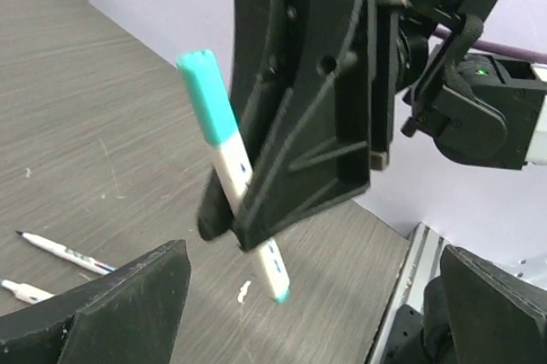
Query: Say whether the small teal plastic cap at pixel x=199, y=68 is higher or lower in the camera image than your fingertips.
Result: Higher.
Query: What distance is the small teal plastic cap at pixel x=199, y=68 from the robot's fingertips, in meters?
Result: 0.070 meters.
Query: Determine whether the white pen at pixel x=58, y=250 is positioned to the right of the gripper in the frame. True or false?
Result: False.
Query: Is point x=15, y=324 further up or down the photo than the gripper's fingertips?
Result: Down.
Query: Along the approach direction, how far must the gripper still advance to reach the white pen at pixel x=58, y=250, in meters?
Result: 0.132 meters.
